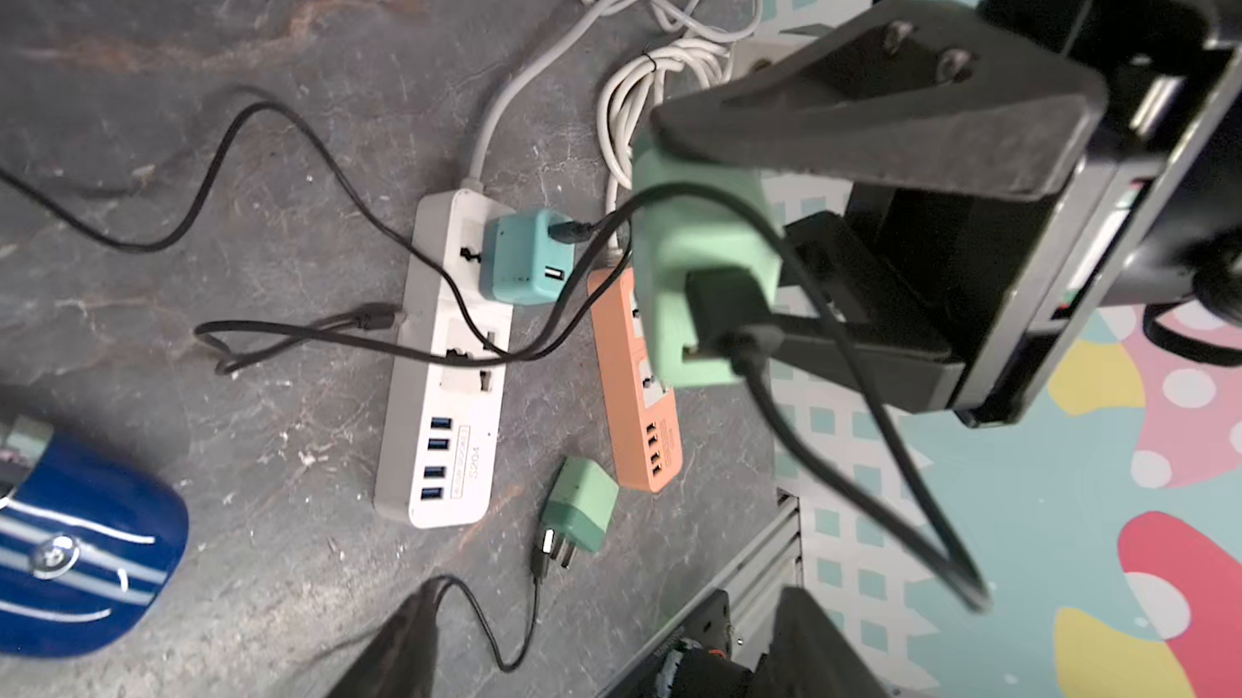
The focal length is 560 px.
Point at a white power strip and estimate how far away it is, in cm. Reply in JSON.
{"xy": [437, 451], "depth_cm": 27.0}
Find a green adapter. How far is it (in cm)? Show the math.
Position in the image: (577, 511)
Opposite edges: (546, 503), (608, 524)
Size in the image = √((608 − 546)² + (524 − 503)²) = 65 px
Real size ≈ 4.4 cm
Depth = focal length × real size ÷ size in the image = 560 × 4.4 ÷ 65 = 37.9 cm
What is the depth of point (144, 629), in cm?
20.6
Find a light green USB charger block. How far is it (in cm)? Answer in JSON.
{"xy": [689, 235], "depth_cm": 11.5}
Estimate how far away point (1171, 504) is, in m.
0.495
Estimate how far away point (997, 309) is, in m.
0.129
